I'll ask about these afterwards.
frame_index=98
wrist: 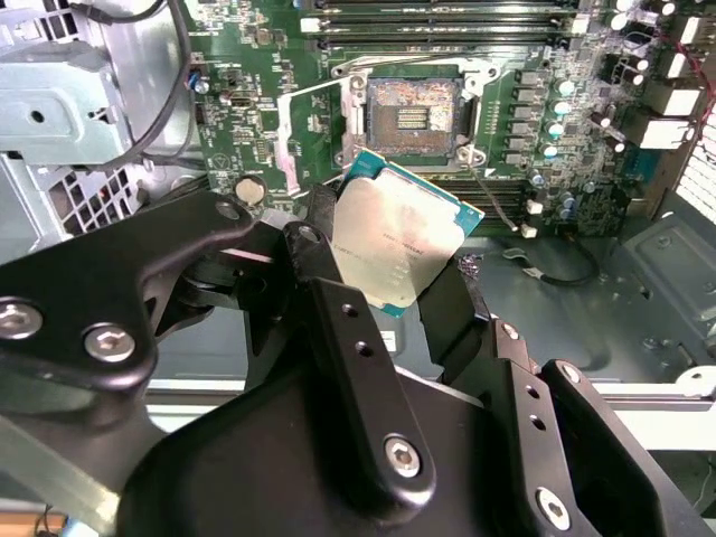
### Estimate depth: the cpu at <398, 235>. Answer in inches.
Roughly 5.6 in

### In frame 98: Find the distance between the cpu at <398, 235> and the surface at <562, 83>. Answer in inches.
Roughly 7.7 in

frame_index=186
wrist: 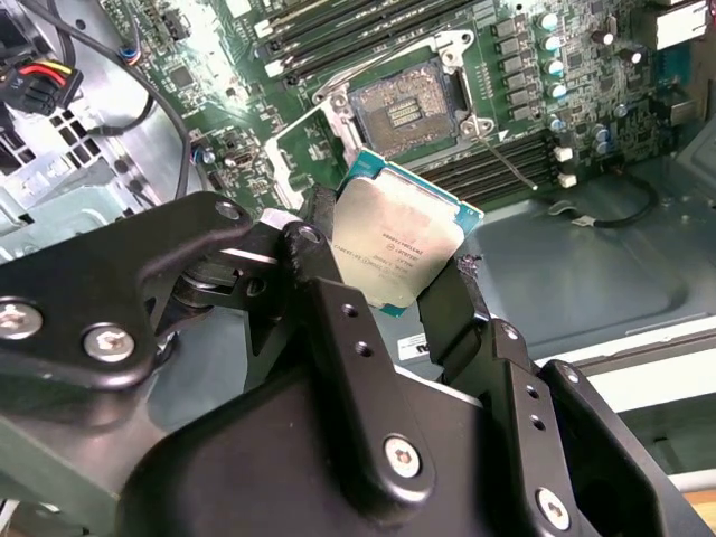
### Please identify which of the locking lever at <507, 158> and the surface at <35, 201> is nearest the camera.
The surface at <35, 201>

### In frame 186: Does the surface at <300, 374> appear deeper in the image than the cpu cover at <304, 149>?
No

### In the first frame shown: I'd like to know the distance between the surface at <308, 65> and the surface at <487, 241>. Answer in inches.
Roughly 7.1 in

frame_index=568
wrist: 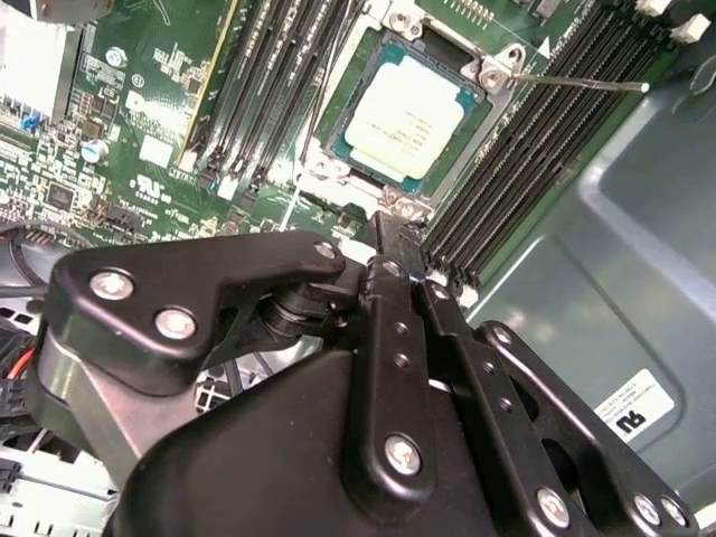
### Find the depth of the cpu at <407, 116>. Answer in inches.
Roughly 7.6 in

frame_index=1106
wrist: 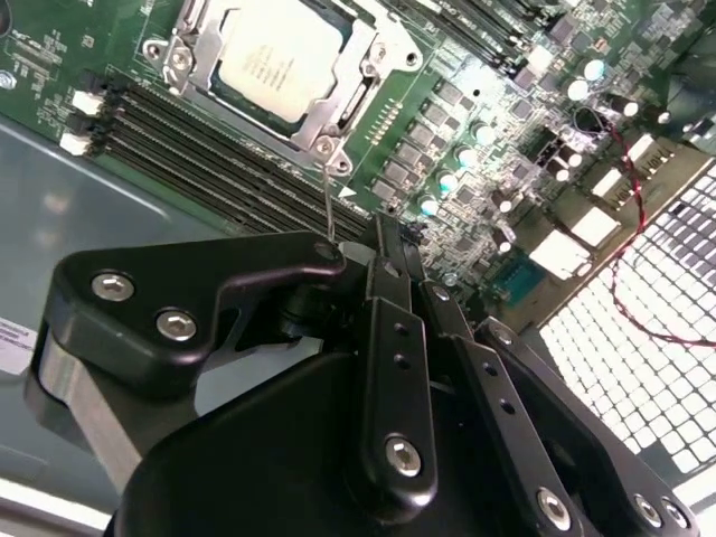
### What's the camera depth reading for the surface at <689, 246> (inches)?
Roughly 6.4 in

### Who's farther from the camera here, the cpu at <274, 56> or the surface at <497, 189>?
The surface at <497, 189>

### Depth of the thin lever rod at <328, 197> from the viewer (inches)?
Roughly 8.4 in

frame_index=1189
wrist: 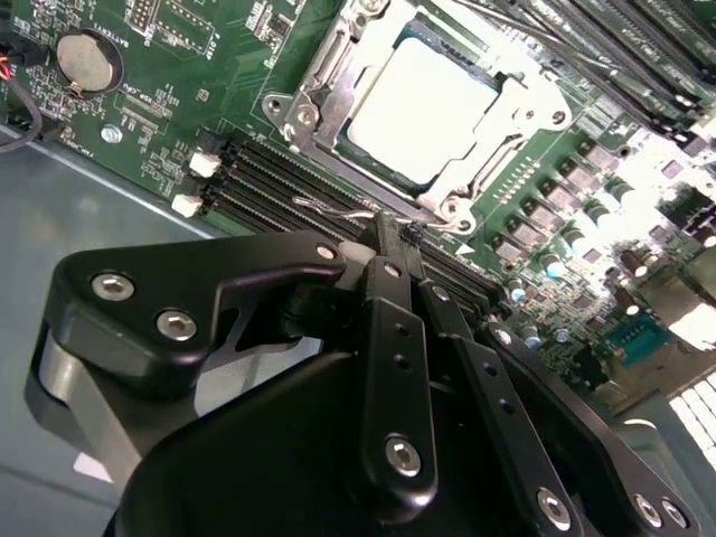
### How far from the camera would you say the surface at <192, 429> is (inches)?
Roughly 2.4 in

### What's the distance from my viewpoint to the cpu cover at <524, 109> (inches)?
Roughly 6.4 in

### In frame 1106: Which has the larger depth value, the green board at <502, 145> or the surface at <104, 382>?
The green board at <502, 145>

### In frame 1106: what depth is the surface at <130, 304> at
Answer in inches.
Roughly 2.7 in

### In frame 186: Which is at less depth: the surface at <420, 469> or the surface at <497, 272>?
The surface at <420, 469>

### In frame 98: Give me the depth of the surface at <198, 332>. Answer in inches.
Roughly 10.3 in

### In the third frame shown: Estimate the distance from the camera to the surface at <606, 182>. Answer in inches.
Roughly 8.1 in

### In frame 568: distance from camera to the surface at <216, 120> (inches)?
Roughly 7.8 in

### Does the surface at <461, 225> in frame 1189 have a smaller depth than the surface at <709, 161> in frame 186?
Yes

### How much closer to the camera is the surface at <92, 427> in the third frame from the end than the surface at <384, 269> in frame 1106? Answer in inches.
2.1 in

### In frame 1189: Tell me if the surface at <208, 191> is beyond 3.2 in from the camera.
Yes

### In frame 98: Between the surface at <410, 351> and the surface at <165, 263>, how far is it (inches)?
Roughly 7.3 in

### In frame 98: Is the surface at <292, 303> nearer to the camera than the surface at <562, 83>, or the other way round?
The surface at <292, 303>

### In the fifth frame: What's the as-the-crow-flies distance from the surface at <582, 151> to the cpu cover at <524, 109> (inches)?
Roughly 1.2 in

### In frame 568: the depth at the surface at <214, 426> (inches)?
Roughly 2.4 in

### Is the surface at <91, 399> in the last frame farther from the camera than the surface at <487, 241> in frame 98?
No

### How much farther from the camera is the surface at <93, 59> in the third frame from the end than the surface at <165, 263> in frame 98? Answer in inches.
4.2 in

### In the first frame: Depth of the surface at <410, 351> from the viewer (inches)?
Roughly 9.7 in

